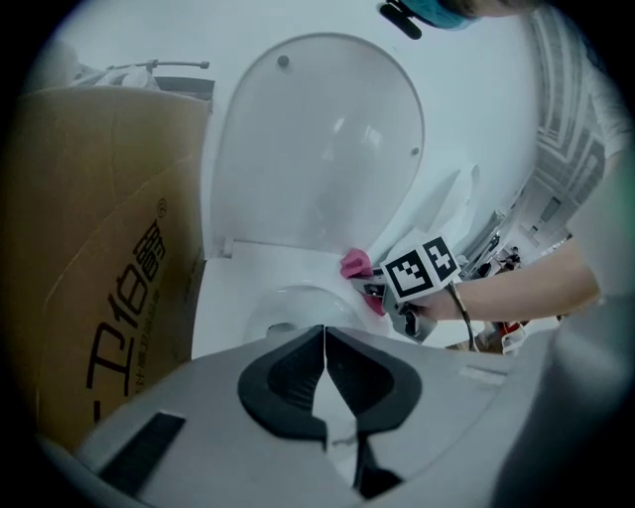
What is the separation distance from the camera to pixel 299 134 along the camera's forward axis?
179mm

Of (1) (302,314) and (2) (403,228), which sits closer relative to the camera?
(1) (302,314)

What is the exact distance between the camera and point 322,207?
272mm

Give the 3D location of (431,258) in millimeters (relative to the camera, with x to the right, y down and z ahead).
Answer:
(141, 8, 163)

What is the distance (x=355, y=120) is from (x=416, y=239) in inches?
29.31

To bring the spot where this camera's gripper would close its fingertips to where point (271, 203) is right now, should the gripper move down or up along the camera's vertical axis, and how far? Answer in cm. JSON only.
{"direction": "up", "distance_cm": 13.5}

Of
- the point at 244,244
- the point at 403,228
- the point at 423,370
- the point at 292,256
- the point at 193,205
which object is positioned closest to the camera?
the point at 423,370

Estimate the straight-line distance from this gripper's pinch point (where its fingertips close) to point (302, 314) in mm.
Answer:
322

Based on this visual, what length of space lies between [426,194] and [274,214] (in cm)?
78.7

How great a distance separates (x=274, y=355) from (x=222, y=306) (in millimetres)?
176

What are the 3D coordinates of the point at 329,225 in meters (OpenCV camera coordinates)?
(0.022, -0.055, 0.305)

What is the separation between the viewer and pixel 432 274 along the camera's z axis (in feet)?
0.515

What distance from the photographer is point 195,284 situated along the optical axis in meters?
0.430

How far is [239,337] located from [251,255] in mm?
143

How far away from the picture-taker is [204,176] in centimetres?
16.9

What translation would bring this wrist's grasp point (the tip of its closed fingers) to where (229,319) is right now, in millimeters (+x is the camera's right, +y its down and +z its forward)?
(-134, 42, 72)

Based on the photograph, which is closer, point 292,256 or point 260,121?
point 260,121

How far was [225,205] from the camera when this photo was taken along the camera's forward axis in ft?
0.695

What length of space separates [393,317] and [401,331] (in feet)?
0.107

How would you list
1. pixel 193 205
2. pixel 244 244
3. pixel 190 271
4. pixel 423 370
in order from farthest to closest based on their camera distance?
pixel 190 271 → pixel 193 205 → pixel 244 244 → pixel 423 370

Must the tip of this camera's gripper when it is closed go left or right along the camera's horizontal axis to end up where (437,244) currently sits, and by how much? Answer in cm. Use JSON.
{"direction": "right", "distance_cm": 15.0}

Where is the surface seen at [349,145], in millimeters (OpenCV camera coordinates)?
(49, -172, 208)

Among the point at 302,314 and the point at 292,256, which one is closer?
the point at 292,256

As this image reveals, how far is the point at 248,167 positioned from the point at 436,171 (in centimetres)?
81.9

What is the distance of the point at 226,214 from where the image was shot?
22.2 centimetres

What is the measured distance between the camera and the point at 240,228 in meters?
0.249

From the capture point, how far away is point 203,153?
148 mm
